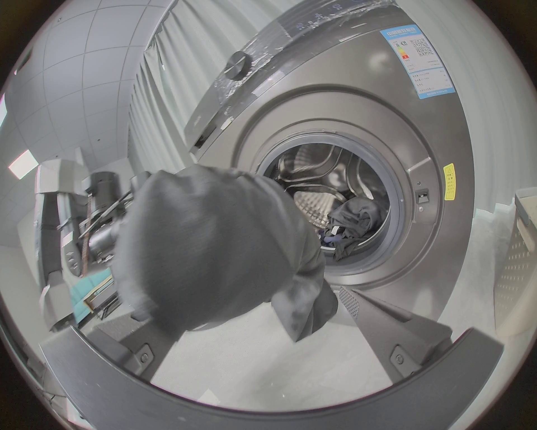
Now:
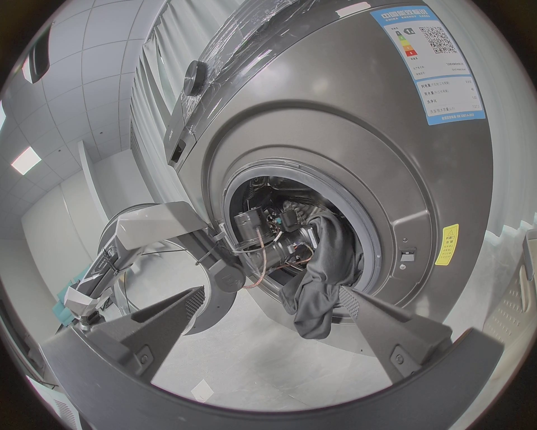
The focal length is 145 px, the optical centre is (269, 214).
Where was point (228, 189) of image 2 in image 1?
[263, 163]
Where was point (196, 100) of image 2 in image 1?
[238, 83]
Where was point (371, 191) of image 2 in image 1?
[389, 147]
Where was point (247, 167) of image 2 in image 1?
[287, 138]
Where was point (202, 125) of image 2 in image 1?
[241, 106]
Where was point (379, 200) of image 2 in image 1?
[395, 153]
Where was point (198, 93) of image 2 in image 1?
[242, 77]
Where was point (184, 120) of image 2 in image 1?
[220, 102]
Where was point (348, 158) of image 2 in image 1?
[370, 124]
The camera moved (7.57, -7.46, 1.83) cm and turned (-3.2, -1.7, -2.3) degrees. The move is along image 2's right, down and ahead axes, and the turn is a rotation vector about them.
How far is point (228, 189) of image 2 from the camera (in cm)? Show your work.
In image 1: (263, 163)
Lens distortion: small
Without the rotation = (263, 163) rotated by (3.2, 1.7, 2.3) degrees = (269, 154)
Shift in x = 269 − 228 = 41 px
Pixels from centre = 269 − 269 = 0 px
Depth = (focal length × move right − pixels from centre × move ahead) ÷ shift = (145 × 7.57 − 0 × 1.83) ÷ 41 = (1097.65 − 0) ÷ 41 = 1097.65 ÷ 41 = 26.8 cm
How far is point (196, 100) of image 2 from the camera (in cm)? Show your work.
In image 1: (238, 83)
Lens distortion: too large to triangulate
Estimated depth ≈ 18.5 cm
